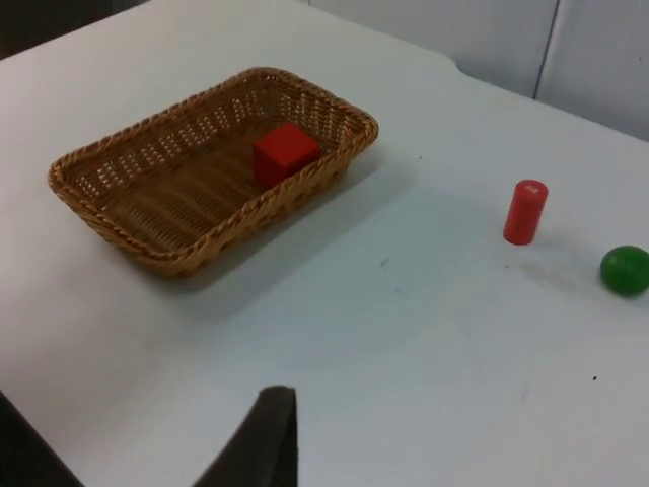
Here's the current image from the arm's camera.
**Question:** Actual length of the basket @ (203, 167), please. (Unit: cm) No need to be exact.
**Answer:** 30cm

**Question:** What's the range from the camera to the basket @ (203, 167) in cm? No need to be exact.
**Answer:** 67cm

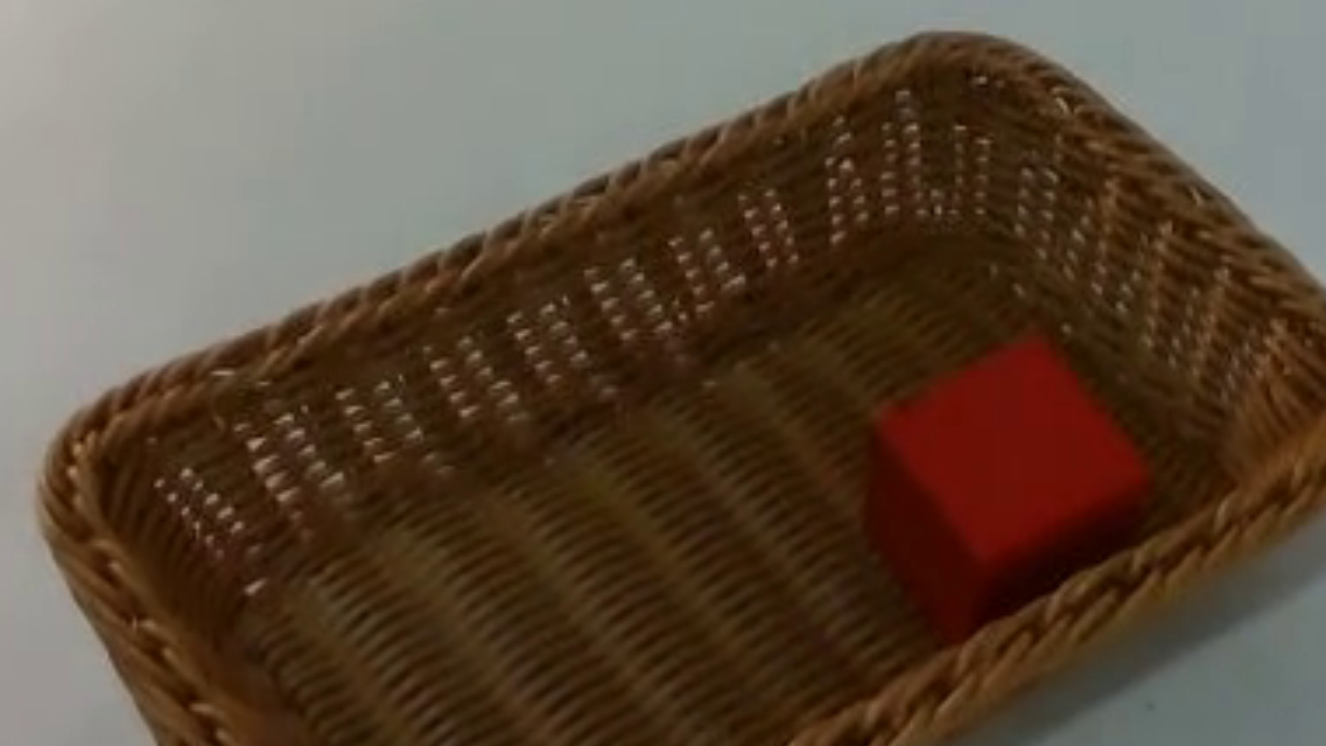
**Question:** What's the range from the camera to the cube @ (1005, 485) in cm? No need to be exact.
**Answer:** 50cm

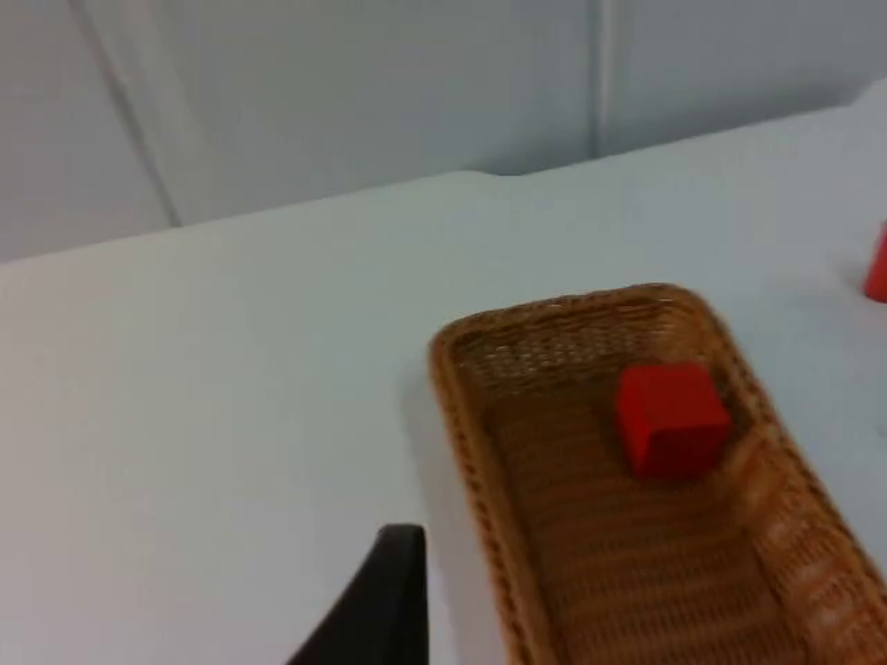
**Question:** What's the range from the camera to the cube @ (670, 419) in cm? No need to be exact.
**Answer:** 50cm

